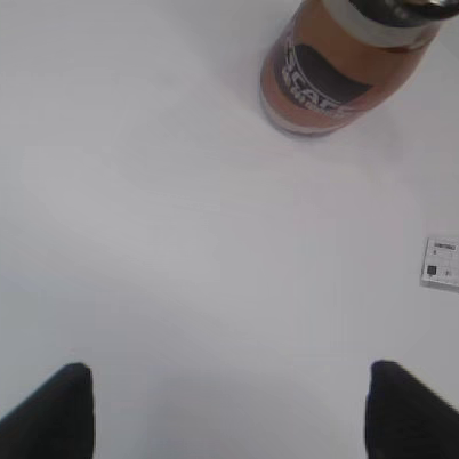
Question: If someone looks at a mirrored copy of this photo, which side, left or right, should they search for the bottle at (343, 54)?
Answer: Left.

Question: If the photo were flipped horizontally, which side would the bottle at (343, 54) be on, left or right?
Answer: Left.

